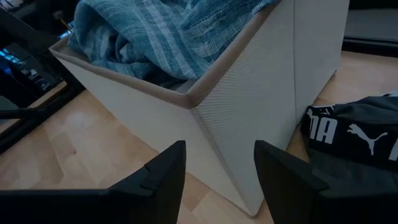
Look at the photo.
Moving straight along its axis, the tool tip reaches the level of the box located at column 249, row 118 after 1.7 inches.
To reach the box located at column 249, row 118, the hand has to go right.
